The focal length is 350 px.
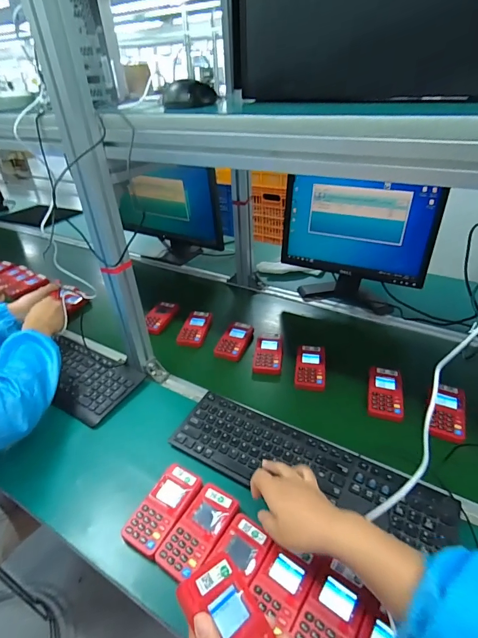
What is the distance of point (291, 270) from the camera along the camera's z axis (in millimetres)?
1122

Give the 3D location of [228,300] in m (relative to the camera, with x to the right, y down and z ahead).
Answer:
(-0.031, -0.059, 1.097)

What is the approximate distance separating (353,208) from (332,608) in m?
0.769

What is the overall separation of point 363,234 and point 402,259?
0.111m

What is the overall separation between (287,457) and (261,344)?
0.300 m

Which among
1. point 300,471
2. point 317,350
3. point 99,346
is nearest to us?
point 300,471

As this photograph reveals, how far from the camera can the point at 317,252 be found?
95.1 centimetres

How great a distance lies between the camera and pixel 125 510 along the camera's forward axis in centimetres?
53.0

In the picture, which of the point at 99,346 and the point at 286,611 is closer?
the point at 286,611

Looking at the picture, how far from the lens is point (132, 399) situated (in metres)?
0.707

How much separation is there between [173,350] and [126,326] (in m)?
0.358

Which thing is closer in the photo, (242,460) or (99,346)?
(242,460)

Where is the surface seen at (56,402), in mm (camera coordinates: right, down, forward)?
(-360, 166, 701)

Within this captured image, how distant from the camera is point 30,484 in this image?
57.1 cm

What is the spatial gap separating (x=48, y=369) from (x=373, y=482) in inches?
23.06

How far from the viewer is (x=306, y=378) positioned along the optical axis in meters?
0.728

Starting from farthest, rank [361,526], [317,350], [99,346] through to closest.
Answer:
[99,346], [317,350], [361,526]

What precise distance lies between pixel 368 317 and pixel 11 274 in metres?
1.115

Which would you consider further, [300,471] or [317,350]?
[317,350]

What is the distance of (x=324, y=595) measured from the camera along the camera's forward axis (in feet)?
1.375

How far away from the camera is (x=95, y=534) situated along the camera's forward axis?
1.668ft

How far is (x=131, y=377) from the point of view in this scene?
74.3cm

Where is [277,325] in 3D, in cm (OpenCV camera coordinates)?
(11.1, 1.9, 103.1)
